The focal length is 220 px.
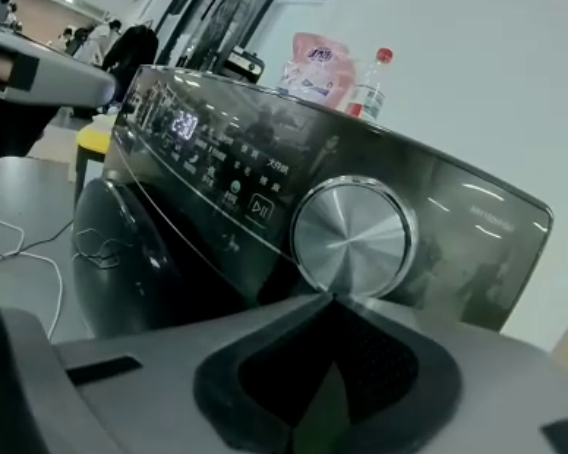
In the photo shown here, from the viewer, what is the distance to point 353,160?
0.389 feet

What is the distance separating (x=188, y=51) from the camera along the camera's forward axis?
2.002 metres

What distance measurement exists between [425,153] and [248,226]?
0.398 feet

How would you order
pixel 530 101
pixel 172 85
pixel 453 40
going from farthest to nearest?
1. pixel 453 40
2. pixel 530 101
3. pixel 172 85

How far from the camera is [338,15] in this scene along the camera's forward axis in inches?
31.86

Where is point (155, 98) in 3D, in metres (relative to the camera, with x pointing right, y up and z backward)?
(-0.161, 0.144, -0.231)

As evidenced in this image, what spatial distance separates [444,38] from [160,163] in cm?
111.0

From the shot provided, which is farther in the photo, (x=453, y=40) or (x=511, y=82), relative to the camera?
(x=453, y=40)

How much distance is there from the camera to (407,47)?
2.147 ft

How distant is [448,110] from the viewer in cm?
61.4

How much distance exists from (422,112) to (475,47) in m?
0.391

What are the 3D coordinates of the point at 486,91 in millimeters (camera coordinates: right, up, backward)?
(755, 505, -510)

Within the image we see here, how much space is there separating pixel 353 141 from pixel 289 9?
212.8 centimetres

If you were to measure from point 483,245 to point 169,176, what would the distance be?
0.812ft

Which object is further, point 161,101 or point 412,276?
point 161,101

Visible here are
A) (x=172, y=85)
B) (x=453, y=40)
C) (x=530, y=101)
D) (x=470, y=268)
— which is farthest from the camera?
(x=453, y=40)

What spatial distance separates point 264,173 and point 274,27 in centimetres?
206.5

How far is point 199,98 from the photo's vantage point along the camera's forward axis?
185 millimetres

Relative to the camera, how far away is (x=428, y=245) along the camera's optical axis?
0.333ft

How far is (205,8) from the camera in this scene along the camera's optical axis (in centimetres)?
194.4

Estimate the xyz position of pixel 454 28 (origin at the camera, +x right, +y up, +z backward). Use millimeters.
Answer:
(684, 838, -517)

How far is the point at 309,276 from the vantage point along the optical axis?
130 mm

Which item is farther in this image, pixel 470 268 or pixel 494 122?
pixel 494 122
